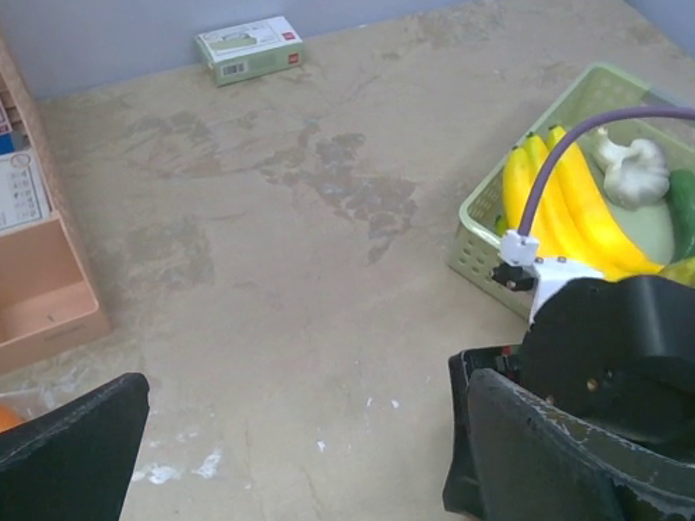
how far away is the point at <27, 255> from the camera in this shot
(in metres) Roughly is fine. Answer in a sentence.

The point at <27, 255> sits 0.43 m from the camera.

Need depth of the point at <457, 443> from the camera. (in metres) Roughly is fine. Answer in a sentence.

The camera is separated from the point at <457, 443> by 0.36 m.

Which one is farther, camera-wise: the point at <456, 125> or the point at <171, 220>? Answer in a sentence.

Of the two, the point at <456, 125> and the point at <171, 220>, the farther is the point at <456, 125>.

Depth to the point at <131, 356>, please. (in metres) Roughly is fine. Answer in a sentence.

The point at <131, 356> lies at roughly 0.45 m from the camera.

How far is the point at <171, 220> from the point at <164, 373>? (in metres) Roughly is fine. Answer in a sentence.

Between the point at <171, 220> and the point at <164, 373>, the distance is 0.16 m.

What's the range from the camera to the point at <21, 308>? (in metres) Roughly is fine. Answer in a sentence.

In this image, the depth of the point at <21, 308> is roughly 0.46 m.

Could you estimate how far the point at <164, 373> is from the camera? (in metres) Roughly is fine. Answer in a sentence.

The camera sees the point at <164, 373> at a depth of 0.45 m.

